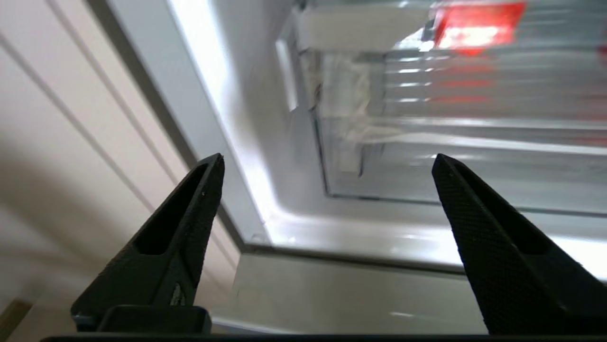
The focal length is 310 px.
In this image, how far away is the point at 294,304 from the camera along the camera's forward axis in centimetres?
25.1

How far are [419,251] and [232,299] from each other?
16.5 cm

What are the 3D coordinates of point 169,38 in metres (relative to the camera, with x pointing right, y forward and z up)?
(-0.062, 0.141, 0.063)

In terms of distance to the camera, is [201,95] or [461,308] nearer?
[201,95]

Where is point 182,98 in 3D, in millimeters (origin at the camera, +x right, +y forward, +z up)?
(-67, 169, 42)

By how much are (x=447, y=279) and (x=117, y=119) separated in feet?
0.951

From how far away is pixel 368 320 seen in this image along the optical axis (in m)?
0.237

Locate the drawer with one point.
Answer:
(426,123)

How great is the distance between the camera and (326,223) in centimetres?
25.9

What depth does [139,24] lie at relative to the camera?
137 mm

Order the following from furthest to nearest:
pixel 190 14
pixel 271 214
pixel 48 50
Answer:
pixel 271 214, pixel 48 50, pixel 190 14

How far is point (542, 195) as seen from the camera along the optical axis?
0.224m

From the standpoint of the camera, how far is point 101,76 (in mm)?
197

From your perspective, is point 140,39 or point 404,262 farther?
point 404,262

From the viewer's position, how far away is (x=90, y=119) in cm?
23.6

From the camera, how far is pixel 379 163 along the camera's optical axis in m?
0.248

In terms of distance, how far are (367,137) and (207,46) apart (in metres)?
0.136

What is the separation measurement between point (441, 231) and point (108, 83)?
0.263 metres
